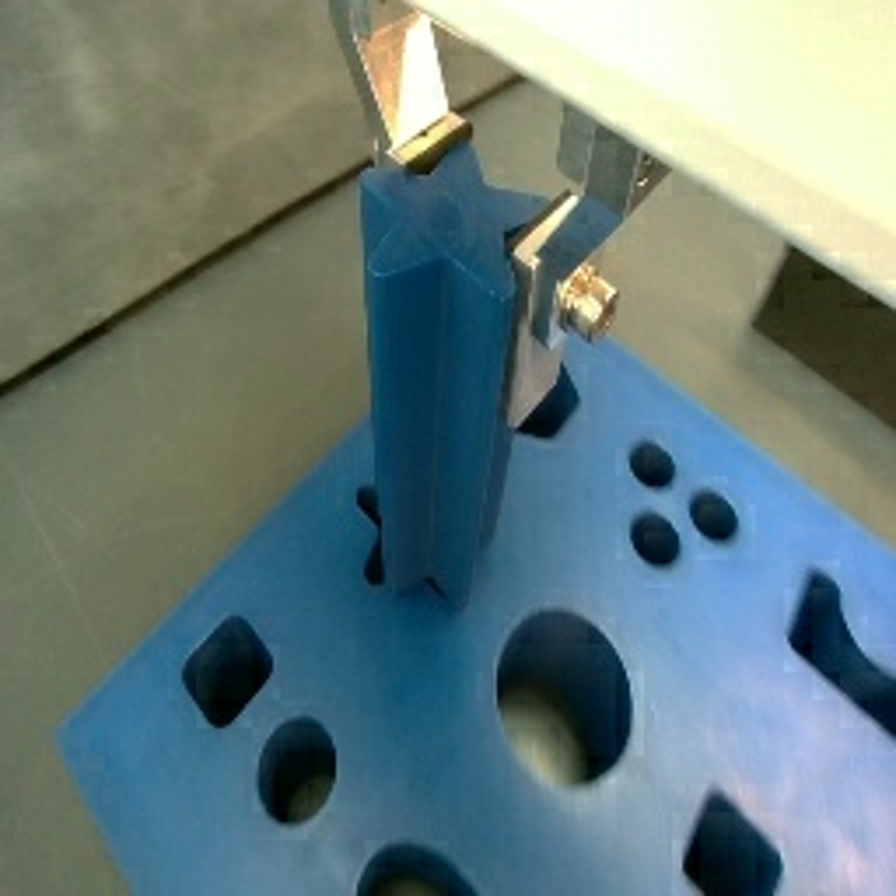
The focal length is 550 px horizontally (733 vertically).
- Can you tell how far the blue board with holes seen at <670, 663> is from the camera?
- 177 mm
